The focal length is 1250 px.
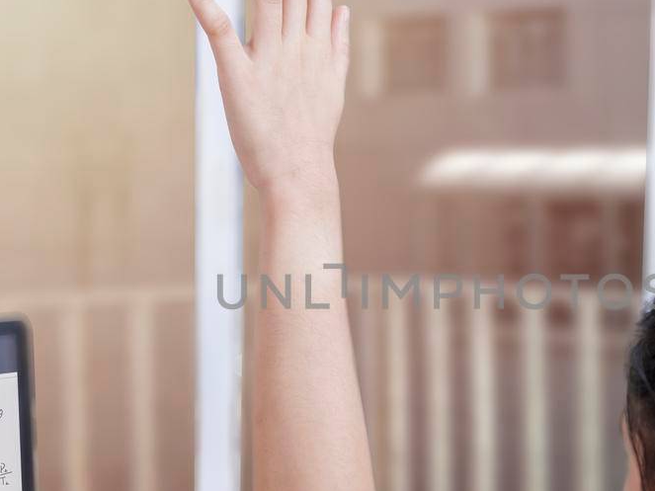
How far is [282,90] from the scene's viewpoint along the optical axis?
0.69 m

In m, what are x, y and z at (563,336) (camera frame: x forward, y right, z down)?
(3.19, 0.61, 0.23)

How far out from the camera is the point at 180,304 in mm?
3435

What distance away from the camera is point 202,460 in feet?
4.67

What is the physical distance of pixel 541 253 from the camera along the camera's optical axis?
11.2 ft

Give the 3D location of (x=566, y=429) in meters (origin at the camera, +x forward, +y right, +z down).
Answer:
(3.29, 0.64, 0.49)

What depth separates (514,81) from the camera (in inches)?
138

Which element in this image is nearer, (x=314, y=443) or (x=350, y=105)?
(x=314, y=443)

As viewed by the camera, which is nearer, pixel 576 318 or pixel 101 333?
pixel 576 318

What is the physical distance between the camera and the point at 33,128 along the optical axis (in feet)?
11.5

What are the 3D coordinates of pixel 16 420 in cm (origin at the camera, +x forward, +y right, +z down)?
(121, -29, 17)

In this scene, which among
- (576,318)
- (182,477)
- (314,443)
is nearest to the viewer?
(314,443)

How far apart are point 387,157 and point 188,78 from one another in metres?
0.60

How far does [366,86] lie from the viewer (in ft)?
11.6

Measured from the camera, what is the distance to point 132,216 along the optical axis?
3.61m

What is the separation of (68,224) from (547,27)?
4.78 ft

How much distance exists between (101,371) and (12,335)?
229 cm

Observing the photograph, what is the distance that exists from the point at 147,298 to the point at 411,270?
786mm

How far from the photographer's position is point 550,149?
3488 mm

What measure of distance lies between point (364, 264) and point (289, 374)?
2.77m

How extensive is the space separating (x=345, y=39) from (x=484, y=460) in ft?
7.93

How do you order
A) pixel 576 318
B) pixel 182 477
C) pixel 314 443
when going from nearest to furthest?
pixel 314 443
pixel 576 318
pixel 182 477

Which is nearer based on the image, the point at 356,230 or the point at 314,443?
the point at 314,443
